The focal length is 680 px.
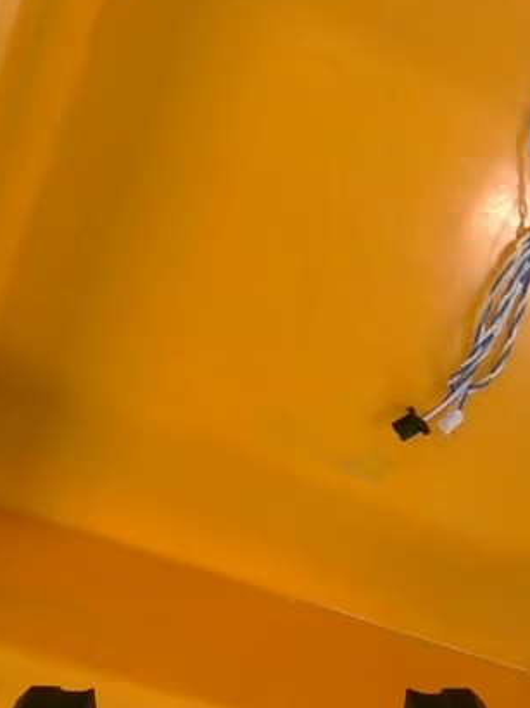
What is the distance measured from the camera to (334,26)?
0.22m

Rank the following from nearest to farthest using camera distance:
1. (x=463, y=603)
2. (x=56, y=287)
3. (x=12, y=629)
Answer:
(x=12, y=629)
(x=56, y=287)
(x=463, y=603)

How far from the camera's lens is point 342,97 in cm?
22.2

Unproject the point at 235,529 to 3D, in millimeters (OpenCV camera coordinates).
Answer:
(-11, 67, 259)

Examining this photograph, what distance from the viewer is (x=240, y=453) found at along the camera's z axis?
251mm

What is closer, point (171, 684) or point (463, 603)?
point (171, 684)

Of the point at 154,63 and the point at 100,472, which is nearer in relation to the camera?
the point at 154,63

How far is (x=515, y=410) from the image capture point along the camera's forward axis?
256mm

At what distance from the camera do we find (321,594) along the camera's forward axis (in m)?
0.27

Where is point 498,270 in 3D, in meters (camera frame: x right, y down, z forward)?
(0.082, -0.029, 0.242)

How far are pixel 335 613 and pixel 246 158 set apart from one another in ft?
0.59

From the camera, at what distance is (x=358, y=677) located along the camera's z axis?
0.24m

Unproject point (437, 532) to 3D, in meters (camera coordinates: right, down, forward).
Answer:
(0.068, 0.071, 0.267)

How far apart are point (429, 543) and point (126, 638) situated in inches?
4.82

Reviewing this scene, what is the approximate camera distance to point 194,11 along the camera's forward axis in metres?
0.21

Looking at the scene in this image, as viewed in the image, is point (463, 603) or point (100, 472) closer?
point (100, 472)

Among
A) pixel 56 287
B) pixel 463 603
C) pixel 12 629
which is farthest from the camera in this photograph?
pixel 463 603

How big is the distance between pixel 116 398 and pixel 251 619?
0.10m

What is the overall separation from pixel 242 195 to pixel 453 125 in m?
0.07

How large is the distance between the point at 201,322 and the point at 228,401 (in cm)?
3.1

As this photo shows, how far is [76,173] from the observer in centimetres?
22.0

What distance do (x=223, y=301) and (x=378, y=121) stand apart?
0.08m

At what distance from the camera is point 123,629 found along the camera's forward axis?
21.9cm
